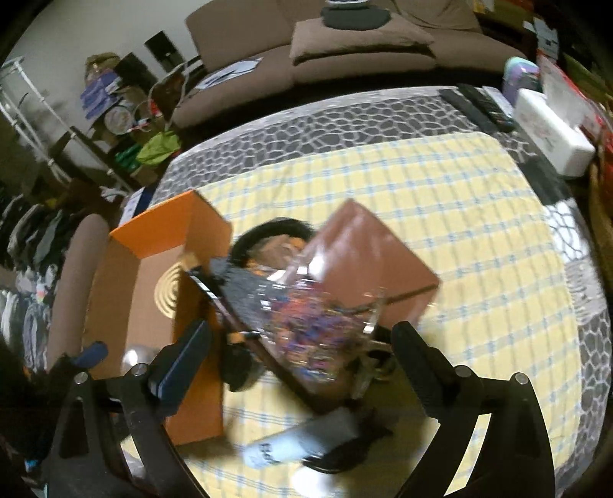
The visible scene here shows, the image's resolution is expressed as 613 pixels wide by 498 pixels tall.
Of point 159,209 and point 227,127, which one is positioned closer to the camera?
point 159,209

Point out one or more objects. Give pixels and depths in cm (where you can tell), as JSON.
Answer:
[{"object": "purple container", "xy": [521, 73]}, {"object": "brown sofa", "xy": [364, 50]}, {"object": "brown box", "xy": [368, 249], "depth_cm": 22.5}, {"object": "white oblong box", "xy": [552, 138]}, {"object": "white tube", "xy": [303, 441], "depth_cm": 15.9}]

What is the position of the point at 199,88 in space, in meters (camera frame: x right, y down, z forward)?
(-0.501, -0.820, 0.870)

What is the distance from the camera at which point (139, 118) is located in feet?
3.555

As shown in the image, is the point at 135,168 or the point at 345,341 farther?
the point at 135,168

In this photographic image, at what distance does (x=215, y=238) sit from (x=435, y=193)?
0.297 meters

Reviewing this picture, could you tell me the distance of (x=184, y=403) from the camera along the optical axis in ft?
0.577

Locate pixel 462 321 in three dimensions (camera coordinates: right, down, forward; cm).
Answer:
(16.8, 6.9, 19.7)

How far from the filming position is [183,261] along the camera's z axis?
0.714 ft

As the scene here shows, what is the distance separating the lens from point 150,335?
31.1 centimetres

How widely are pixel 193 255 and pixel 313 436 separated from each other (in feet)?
0.683

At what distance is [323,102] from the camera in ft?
1.492

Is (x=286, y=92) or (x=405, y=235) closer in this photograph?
(x=405, y=235)

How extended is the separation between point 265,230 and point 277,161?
0.201 meters

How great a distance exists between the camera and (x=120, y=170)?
1.002 metres

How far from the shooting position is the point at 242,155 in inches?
17.42

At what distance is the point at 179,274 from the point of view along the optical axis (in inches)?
8.39

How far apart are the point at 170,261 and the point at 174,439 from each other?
28.8 centimetres
